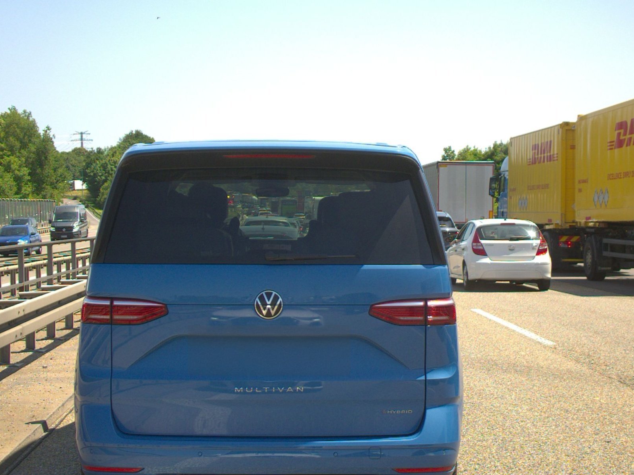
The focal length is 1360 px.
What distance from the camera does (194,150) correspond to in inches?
271

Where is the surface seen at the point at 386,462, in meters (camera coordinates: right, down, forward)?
(0.31, 1.00, 6.08)

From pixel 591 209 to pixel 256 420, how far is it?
92.7ft

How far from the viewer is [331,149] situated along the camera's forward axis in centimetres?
675

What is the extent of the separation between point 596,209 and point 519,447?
2458cm

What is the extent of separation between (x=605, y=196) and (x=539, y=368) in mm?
19270

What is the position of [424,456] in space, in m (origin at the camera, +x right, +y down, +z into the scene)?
(0.48, 0.98, 6.12)

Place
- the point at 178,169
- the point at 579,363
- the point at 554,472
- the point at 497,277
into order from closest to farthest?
the point at 178,169
the point at 554,472
the point at 579,363
the point at 497,277

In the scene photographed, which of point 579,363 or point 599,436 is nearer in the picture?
point 599,436

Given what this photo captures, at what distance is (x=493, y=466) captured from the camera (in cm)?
826

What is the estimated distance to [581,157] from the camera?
3521 cm

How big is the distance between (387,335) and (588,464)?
2770 mm

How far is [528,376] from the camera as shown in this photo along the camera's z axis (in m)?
12.9

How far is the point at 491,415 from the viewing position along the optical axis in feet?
33.9

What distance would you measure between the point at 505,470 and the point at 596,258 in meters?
27.8

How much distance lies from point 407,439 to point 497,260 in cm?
2145

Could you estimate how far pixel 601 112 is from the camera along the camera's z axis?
32370 millimetres

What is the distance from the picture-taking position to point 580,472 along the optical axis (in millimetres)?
8100

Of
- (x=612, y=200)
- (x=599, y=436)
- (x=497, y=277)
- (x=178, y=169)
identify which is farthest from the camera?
(x=612, y=200)

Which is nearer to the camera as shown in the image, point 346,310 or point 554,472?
point 346,310

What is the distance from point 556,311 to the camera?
841 inches

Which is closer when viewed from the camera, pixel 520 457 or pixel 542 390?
pixel 520 457

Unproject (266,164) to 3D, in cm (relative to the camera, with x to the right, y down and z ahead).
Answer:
(-23, -33, 619)
